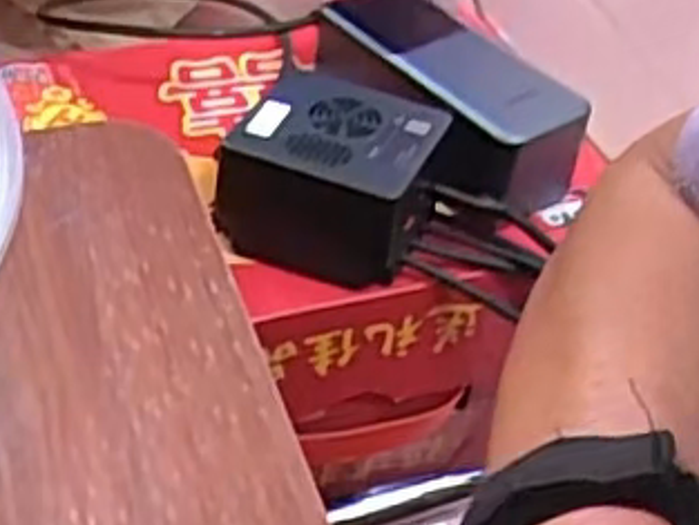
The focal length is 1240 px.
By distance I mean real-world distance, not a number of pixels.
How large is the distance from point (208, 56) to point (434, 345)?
0.600 feet

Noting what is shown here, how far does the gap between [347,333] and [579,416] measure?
227 mm

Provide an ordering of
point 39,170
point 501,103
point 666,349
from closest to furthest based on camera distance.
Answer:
point 666,349, point 39,170, point 501,103

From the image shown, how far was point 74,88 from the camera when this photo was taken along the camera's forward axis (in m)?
0.580

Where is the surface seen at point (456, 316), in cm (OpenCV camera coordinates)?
(4.5, 2.3, 52.6)

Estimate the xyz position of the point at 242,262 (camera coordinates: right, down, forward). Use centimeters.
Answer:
(-4.5, 0.0, 51.4)

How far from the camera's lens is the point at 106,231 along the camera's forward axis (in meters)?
0.408

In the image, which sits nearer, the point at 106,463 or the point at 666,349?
the point at 666,349

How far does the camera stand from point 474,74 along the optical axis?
1.778 ft

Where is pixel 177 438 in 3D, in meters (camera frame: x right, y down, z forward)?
(-0.050, 0.051, 0.357)

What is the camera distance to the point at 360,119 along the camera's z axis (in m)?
0.511

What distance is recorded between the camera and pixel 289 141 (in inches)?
19.46

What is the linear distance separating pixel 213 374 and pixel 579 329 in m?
0.117

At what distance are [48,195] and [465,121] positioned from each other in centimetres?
18.2

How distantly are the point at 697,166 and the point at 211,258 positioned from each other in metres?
0.153

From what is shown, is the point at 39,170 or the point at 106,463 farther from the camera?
the point at 39,170

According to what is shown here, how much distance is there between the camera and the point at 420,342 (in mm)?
530

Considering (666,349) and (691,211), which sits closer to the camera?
(666,349)

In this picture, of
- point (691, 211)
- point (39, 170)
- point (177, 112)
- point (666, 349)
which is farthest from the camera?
point (177, 112)

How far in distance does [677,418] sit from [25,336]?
0.632 ft

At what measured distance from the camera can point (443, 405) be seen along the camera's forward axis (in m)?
0.559

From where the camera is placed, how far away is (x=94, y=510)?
33.4cm

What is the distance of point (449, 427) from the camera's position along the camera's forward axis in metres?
0.578
